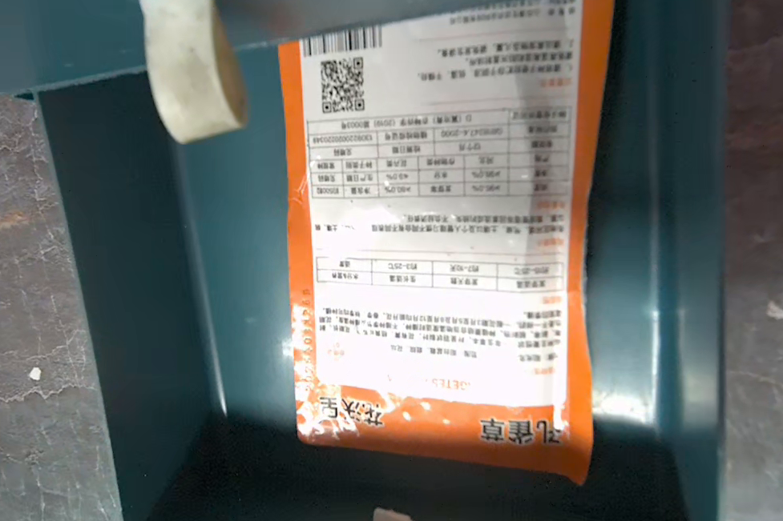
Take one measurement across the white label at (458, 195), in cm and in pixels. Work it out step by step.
Real size: about 9.5 cm
Edge pixels: (309, 190), (569, 199)
Size in the image = sqrt((569 - 309)^2 + (199 - 190)^2) = 260 px
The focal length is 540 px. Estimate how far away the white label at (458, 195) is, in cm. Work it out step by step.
Distance from the camera = focal length * real size / size in the image = 540 * 9.5 / 260 = 19.7 cm
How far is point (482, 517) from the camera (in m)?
0.207
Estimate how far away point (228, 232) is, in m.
0.226
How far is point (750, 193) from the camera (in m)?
0.164
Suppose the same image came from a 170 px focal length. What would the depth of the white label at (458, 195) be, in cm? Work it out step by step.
Distance from the camera = focal length * real size / size in the image = 170 * 9.5 / 260 = 6.2 cm
